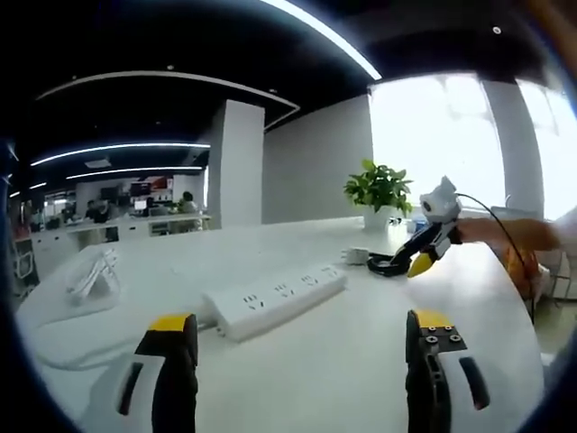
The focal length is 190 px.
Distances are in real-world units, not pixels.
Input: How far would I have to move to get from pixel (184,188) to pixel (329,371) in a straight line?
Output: approximately 5.17 meters
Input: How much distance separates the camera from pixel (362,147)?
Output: approximately 2.22 meters
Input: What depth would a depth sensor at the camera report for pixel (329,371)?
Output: approximately 0.12 meters
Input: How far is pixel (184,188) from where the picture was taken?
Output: approximately 4.23 meters
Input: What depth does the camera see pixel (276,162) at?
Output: approximately 3.29 meters
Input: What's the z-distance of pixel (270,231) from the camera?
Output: approximately 0.85 meters
